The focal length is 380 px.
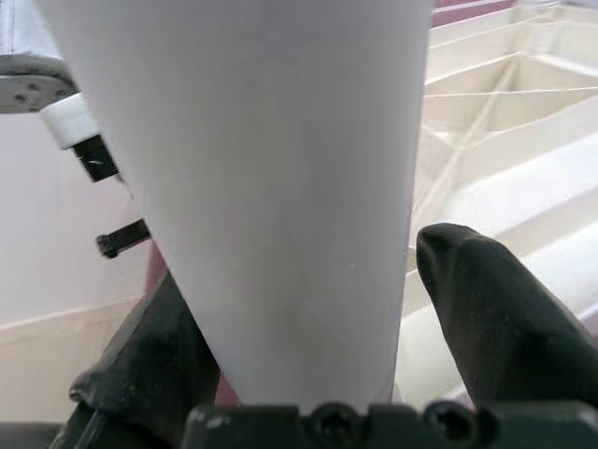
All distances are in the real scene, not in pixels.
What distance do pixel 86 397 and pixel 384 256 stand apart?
51 mm

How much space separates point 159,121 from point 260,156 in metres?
0.015

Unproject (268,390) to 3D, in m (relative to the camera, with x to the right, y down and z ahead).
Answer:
(-0.006, 0.032, 0.071)

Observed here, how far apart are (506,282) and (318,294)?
0.035m

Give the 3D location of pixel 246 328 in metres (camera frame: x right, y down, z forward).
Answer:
(-0.009, 0.018, 0.063)

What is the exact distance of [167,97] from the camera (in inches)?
1.96

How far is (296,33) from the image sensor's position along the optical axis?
0.048m

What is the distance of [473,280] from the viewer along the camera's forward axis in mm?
74

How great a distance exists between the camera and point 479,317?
2.78 inches

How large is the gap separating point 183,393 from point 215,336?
0.035 feet

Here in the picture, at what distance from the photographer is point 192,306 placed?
64 millimetres

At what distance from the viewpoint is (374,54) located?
0.053 meters

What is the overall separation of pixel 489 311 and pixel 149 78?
2.62 inches

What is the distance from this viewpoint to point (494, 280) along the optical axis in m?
0.070

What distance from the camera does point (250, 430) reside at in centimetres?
5.1

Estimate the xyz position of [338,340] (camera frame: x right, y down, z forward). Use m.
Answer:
(0.007, 0.021, 0.066)

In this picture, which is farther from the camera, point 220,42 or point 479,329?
point 479,329

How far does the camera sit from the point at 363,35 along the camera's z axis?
0.050 metres

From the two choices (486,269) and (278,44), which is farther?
(486,269)

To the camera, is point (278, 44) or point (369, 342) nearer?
point (278, 44)

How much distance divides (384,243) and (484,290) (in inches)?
0.93
